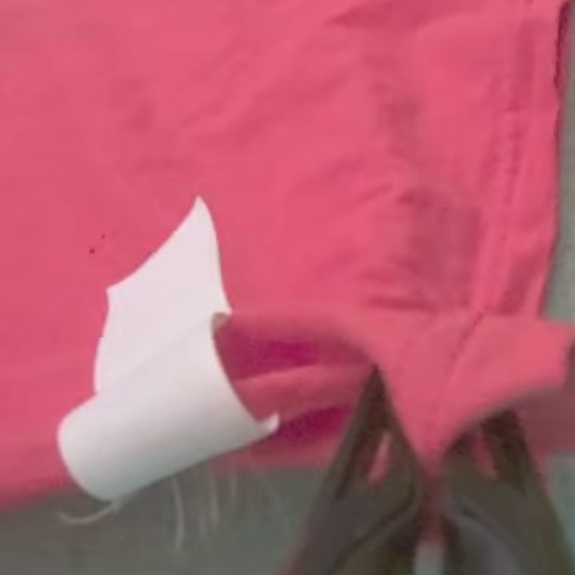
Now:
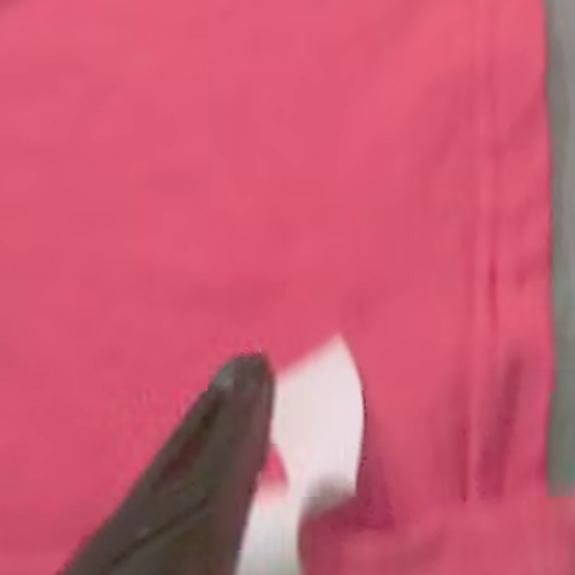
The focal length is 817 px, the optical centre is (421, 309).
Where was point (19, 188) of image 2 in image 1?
[71, 236]
